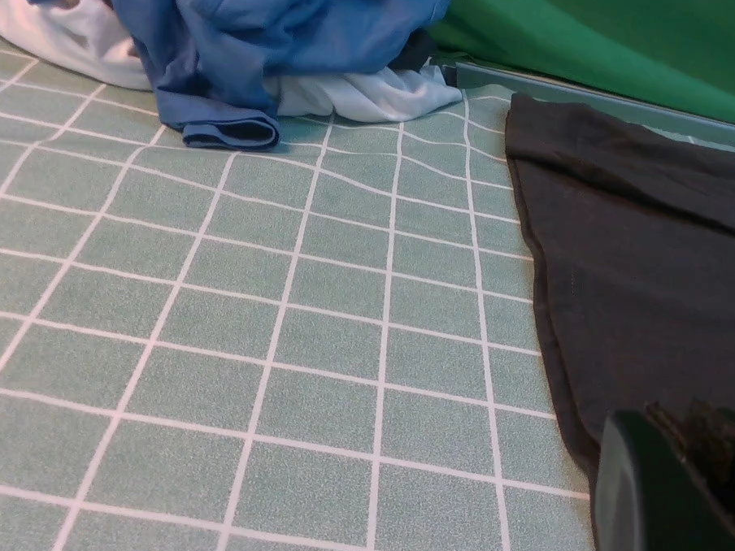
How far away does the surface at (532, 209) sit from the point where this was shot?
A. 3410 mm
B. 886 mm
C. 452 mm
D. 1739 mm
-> C. 452 mm
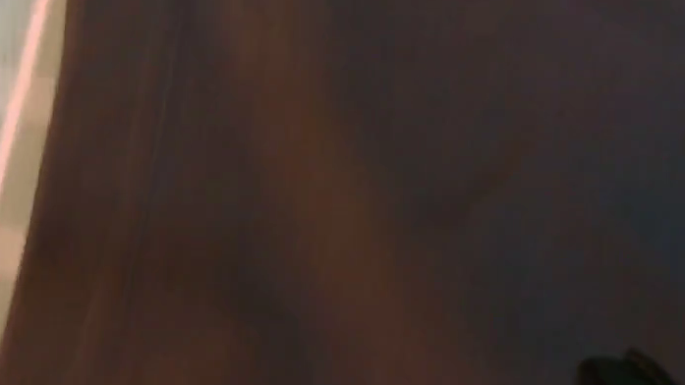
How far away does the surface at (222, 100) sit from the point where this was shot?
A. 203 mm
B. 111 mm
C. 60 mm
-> A. 203 mm
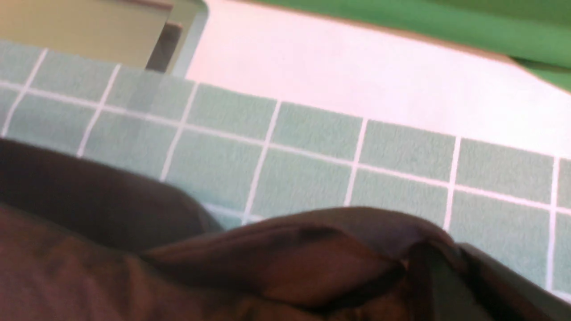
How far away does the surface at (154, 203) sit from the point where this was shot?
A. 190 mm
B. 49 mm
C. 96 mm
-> A. 190 mm
